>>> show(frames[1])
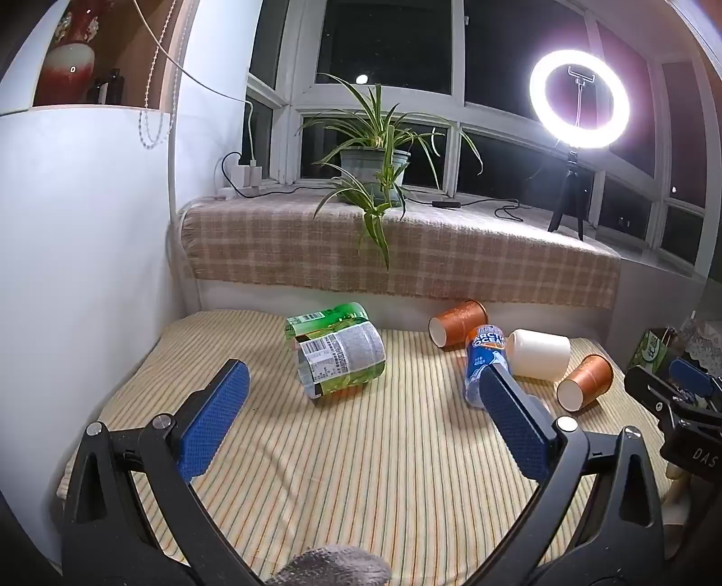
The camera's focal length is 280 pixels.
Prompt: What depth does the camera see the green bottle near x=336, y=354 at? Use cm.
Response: 31 centimeters

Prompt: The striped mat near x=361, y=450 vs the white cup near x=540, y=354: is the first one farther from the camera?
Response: No

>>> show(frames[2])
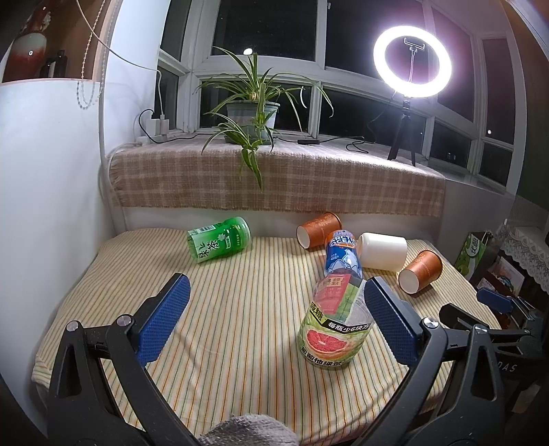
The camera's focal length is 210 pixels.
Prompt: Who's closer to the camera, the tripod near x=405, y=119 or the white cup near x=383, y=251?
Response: The white cup

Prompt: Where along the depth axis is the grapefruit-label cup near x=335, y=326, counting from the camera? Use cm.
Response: 18 centimeters

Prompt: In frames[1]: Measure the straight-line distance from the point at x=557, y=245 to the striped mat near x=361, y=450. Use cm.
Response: 48 centimeters

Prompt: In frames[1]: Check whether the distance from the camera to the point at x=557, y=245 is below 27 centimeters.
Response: No

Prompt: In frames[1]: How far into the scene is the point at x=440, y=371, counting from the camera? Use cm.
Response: 39 centimeters

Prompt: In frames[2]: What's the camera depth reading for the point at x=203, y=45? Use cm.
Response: 84 centimeters

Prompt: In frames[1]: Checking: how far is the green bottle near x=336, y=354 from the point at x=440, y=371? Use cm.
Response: 17 centimeters

